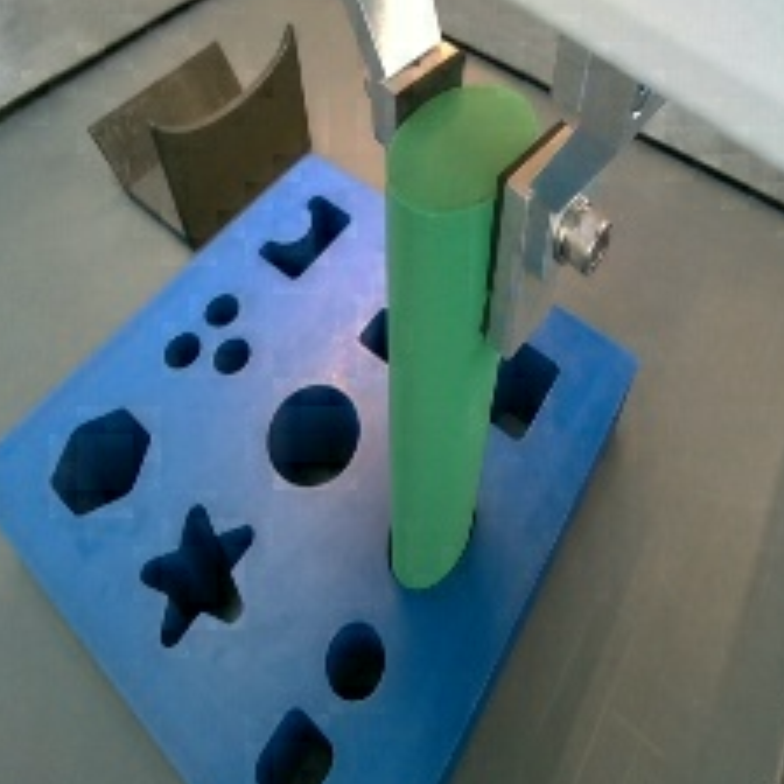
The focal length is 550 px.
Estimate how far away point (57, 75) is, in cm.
48.9
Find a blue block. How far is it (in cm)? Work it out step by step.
Location: (204, 505)
Endpoints: (81, 371), (510, 642)
Size in pixels = √((510 - 81)² + (642 - 371)²) = 507 px
Real size ≈ 23.1 cm
Depth = focal length × real size / size in pixels = 550 × 23.1 / 507 = 25.1 cm
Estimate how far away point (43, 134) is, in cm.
45.6
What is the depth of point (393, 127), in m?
0.131
